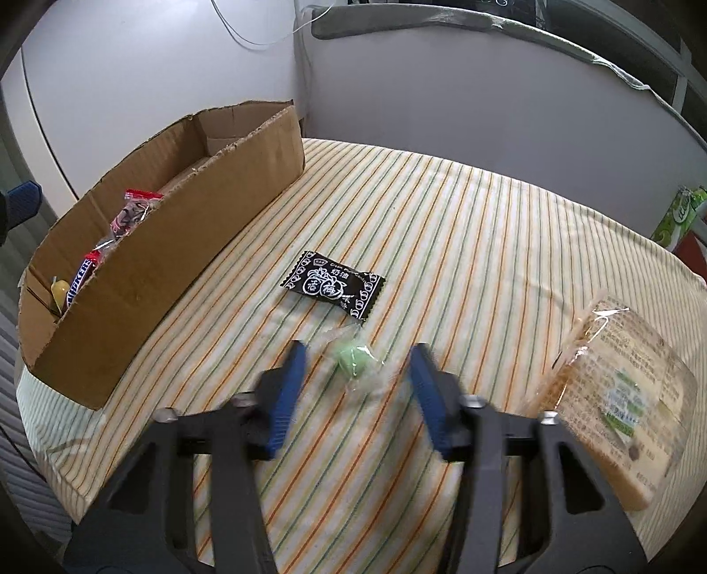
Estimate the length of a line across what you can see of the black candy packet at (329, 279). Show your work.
Physical size: about 4.9 cm
Endpoints: (295, 264), (375, 301)
Apparent size = sqrt((375 - 295)^2 + (301 - 264)^2) = 88 px
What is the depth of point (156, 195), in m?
0.189
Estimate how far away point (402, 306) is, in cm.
13.6
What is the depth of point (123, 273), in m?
0.097
